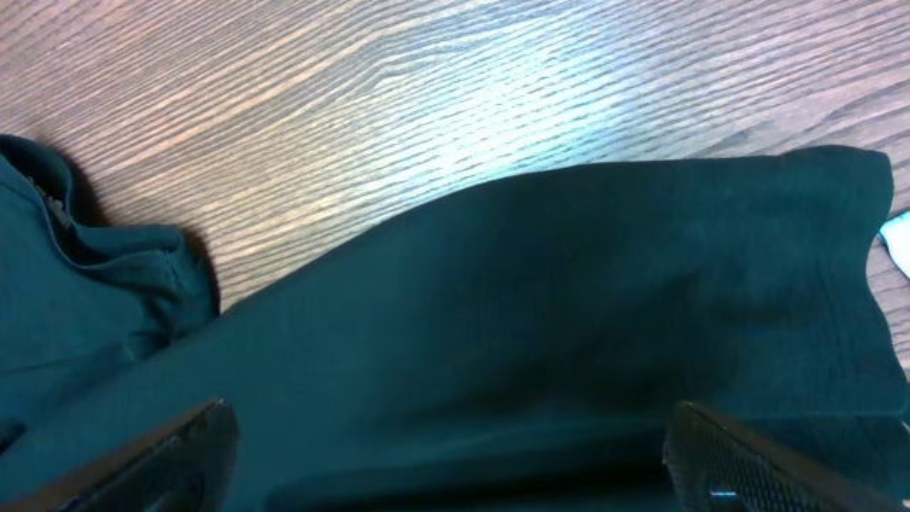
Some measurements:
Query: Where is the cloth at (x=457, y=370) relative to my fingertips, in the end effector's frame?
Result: 3 millimeters to the right, 78 millimeters down, 115 millimeters forward
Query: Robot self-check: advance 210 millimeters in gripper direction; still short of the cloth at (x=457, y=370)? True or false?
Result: false
